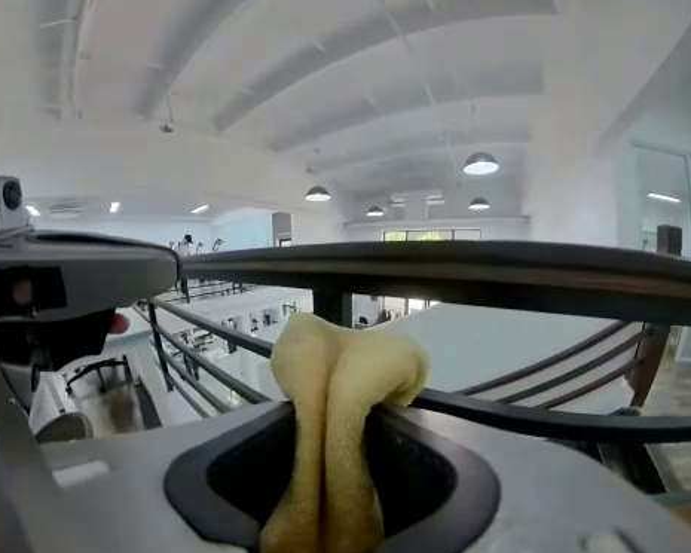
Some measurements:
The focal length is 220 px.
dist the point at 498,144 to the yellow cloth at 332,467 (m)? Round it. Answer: 5.62
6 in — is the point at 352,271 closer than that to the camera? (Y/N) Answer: N.
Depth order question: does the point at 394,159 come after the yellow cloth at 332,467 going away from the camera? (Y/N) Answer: Y.
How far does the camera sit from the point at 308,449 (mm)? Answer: 94
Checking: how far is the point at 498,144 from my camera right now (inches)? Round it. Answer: 150
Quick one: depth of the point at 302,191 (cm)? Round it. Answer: 586
